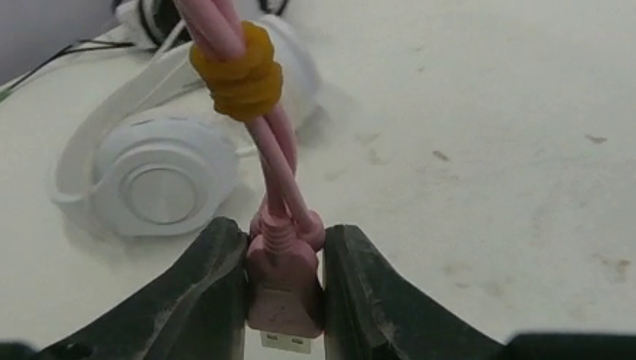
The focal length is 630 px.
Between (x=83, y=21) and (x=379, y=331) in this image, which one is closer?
(x=379, y=331)

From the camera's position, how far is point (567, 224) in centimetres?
34.3

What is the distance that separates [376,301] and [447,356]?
23 millimetres

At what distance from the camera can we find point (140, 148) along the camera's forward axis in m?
0.36

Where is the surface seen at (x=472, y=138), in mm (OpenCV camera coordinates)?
(99, -27, 407)

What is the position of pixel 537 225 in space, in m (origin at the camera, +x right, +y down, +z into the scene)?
(0.120, 0.025, 0.348)

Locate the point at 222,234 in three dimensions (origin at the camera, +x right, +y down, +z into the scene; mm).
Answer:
(-20, 11, 130)

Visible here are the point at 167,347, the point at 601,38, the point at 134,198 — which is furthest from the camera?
the point at 601,38

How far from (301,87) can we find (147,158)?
11.5 cm

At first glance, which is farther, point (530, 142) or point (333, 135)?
point (333, 135)

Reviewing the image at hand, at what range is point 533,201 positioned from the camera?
361 millimetres

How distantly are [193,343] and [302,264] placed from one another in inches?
1.84

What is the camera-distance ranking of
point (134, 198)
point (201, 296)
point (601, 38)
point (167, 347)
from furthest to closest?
point (601, 38), point (134, 198), point (201, 296), point (167, 347)

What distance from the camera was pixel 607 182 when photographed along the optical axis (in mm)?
358

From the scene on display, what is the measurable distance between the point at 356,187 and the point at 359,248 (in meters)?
0.28

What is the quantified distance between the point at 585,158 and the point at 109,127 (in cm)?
34.5

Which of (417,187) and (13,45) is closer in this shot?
(417,187)

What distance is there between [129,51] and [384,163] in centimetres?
31.3

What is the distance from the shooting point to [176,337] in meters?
0.08

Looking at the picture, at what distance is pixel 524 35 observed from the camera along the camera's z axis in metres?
0.47

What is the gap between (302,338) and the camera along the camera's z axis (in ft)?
0.44

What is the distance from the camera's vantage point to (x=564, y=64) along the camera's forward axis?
44.1cm

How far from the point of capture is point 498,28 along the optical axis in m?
0.49
